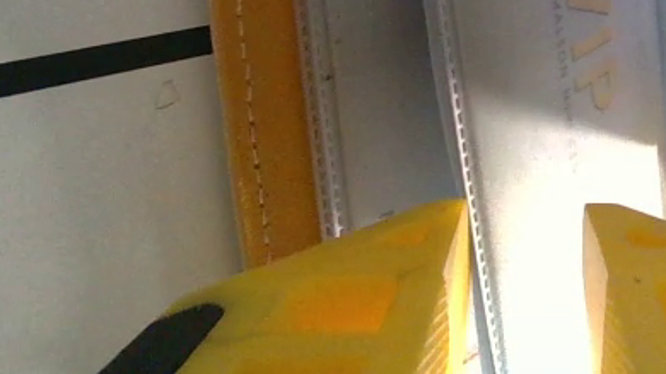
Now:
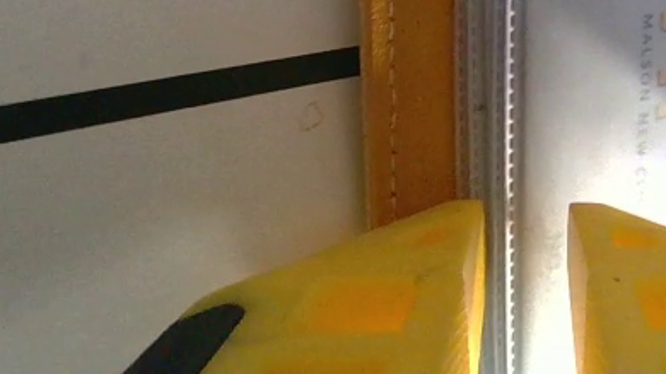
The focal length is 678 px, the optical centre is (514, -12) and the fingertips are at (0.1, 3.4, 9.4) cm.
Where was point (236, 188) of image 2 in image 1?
[88, 170]
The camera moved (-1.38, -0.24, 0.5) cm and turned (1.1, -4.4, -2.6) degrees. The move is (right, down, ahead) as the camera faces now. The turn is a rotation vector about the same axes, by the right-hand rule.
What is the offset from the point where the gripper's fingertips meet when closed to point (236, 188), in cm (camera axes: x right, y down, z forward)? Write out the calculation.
Same point in image 1: (88, 170)
Lens distortion: small
With the camera's turn undone = (88, 170) rotated by (-1.1, 4.4, 2.6) degrees = (148, 158)
Shift in x = 148 - 236 = -88 px
Pixels from centre = 148 - 514 = -366 px
Depth = (focal length · move right - pixels from centre · move ahead) / shift = (678 · (-1.38) - (-366) · 0.5) / (-88) = (-935.64 - (-183)) / (-88) = -752.64 / (-88) = 8.6 cm
Right of the camera = (x - centre x) · depth / focal length = (236 - 514) · 8.6 / 678 = -3.5 cm
Down from the camera = (y - centre y) · depth / focal length = (188 - (-12)) · 8.6 / 678 = 2.5 cm
Offset = (right, down, depth) - fingertips = (-3.5, 2.5, 8.6) - (0.1, 3.4, 9.4) = (-3.6, -0.9, -0.8) cm
Between the fingers? maybe
